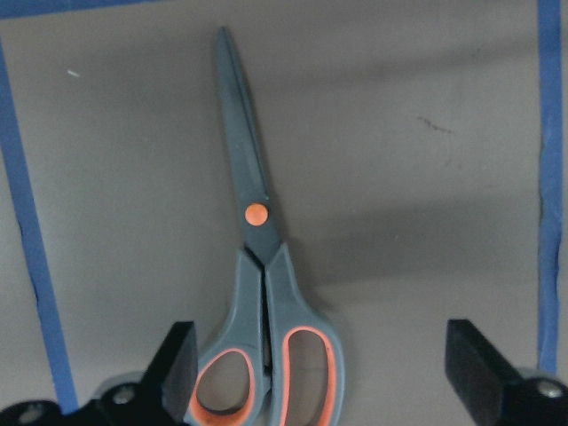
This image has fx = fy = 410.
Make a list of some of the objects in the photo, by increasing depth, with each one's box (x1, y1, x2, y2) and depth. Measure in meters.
1. blue tape strip: [0, 43, 77, 413]; 0.187 m
2. gray orange scissors: [185, 28, 344, 426]; 0.188 m
3. blue tape strip: [538, 0, 563, 374]; 0.193 m

